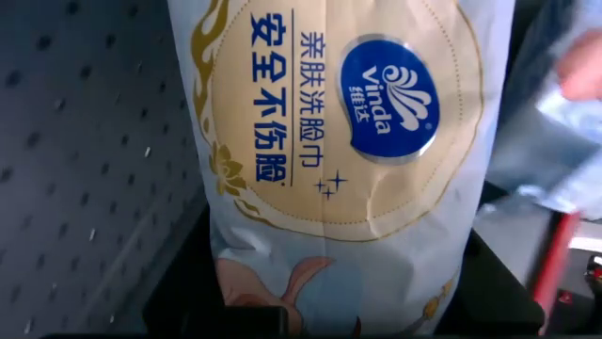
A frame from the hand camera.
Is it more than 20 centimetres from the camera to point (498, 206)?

Yes

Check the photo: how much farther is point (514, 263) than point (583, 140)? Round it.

7 centimetres

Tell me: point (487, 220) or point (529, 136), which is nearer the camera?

Point (529, 136)

